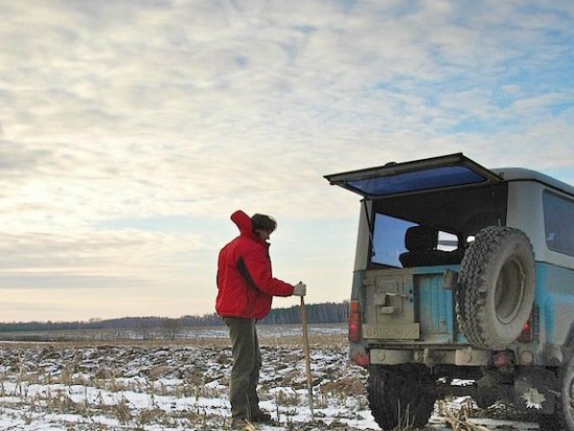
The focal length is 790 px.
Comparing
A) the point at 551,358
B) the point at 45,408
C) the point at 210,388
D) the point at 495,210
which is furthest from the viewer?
the point at 210,388

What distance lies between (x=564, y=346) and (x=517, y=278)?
72 cm

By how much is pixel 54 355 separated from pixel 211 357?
7.10 metres

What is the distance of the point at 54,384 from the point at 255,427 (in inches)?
246

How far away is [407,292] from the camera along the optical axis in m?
6.81

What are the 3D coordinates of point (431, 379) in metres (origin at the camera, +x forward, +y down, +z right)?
(7.21, 1.50, 1.33)

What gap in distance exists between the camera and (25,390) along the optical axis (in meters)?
11.3

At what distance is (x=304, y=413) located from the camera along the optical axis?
854 centimetres

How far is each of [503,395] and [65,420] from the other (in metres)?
4.40

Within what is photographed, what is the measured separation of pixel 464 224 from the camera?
25.2 ft

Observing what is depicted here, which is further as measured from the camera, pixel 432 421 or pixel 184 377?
pixel 184 377

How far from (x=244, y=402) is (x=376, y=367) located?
1.42 m

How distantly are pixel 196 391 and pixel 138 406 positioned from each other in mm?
1259

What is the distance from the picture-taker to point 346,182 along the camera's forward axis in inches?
277

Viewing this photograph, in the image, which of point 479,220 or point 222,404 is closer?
point 479,220

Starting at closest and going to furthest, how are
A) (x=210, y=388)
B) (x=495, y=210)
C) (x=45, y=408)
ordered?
(x=495, y=210)
(x=45, y=408)
(x=210, y=388)

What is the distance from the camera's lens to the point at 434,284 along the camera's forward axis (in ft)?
21.9

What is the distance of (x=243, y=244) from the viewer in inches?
308

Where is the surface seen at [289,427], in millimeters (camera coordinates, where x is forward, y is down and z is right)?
(7259, 1945, 21)

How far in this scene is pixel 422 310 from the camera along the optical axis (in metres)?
6.71

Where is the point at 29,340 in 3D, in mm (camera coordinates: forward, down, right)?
(49407, 7690, -15776)

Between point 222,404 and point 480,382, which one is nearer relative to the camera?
point 480,382

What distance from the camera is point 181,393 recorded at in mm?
10662
